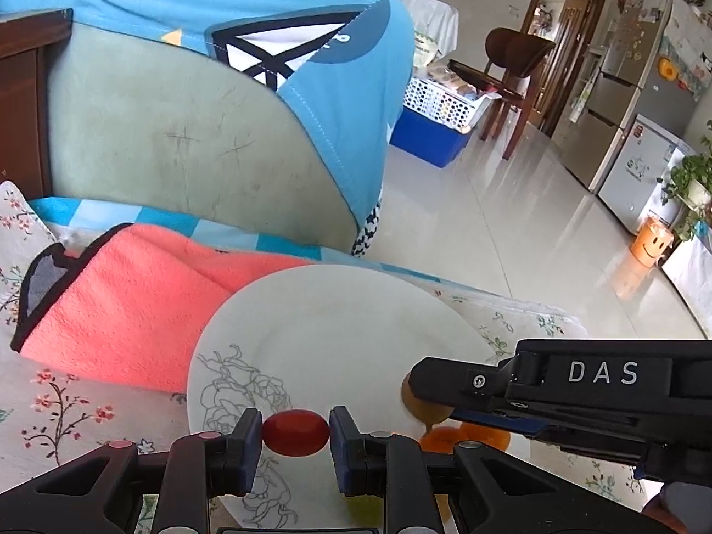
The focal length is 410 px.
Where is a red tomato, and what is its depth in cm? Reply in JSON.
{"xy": [293, 433], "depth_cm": 13.7}
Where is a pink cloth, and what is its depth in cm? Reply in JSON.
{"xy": [132, 317], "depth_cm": 21.5}
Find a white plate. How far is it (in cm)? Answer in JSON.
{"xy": [318, 337], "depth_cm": 25.0}
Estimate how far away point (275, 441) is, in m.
0.14
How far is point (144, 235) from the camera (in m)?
0.26
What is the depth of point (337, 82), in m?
0.27
